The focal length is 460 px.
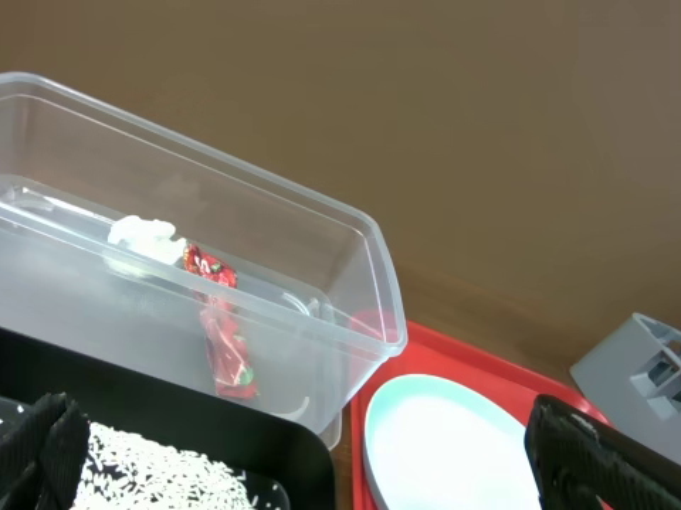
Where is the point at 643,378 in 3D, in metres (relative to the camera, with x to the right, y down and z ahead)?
(0.316, 0.130, 0.502)

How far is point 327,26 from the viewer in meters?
0.514

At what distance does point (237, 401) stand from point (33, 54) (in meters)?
0.502

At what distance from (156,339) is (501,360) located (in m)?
0.369

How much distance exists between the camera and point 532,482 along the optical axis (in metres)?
0.371

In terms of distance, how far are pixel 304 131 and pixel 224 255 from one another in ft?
0.732

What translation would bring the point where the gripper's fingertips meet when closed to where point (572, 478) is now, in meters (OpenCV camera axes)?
(0.048, 0.005, -0.012)

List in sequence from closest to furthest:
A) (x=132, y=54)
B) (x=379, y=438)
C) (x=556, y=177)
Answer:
1. (x=379, y=438)
2. (x=132, y=54)
3. (x=556, y=177)

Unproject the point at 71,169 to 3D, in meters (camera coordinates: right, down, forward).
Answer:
(-0.228, -0.073, 0.373)

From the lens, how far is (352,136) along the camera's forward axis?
0.575 meters

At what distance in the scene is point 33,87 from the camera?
1.102 ft

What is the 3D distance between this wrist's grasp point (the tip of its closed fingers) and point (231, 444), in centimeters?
18.9

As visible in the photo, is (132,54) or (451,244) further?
(451,244)

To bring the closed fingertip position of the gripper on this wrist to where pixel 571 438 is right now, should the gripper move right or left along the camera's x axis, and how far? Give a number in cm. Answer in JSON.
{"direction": "right", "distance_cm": 4.8}

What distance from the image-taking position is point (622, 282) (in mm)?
693

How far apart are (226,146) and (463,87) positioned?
0.971 ft

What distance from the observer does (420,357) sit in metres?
0.453

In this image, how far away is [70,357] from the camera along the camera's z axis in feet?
0.747

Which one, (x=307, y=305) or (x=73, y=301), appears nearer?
(x=73, y=301)

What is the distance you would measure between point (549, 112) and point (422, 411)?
0.401 m

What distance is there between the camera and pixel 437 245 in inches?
25.71

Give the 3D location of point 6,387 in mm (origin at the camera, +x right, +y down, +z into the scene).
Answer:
(-177, 71, 230)

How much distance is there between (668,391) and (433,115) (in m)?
0.384

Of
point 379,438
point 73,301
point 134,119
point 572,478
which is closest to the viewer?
point 572,478

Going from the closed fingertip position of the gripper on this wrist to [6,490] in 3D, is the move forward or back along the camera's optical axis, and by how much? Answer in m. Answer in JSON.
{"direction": "back", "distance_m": 0.026}

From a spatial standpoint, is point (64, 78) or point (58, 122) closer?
point (58, 122)

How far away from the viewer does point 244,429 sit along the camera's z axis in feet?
0.842
